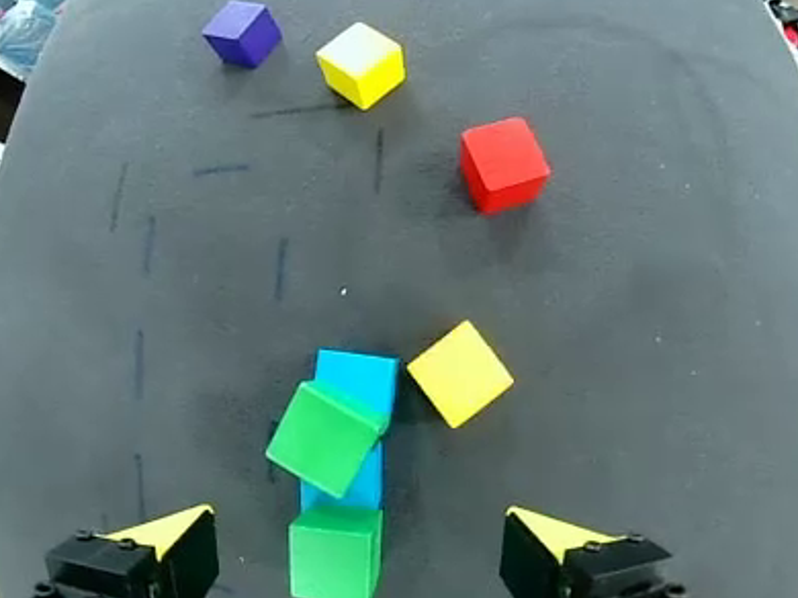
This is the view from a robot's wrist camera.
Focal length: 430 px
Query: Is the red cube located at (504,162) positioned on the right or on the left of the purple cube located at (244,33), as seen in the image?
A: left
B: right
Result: B
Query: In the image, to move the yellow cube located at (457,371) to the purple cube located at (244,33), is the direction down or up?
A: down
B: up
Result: B
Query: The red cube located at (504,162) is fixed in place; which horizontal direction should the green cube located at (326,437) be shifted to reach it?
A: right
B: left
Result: A
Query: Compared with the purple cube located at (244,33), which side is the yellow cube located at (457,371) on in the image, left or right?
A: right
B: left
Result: A
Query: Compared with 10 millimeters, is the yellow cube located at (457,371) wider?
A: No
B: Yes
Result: B
